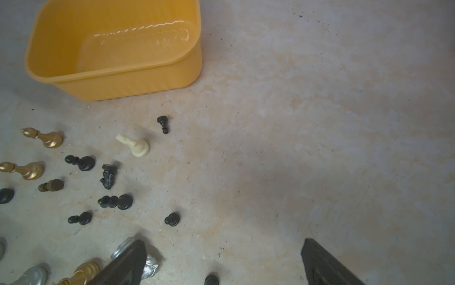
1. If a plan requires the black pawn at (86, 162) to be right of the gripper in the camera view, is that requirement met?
No
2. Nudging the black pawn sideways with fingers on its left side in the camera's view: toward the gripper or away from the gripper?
Toward the gripper
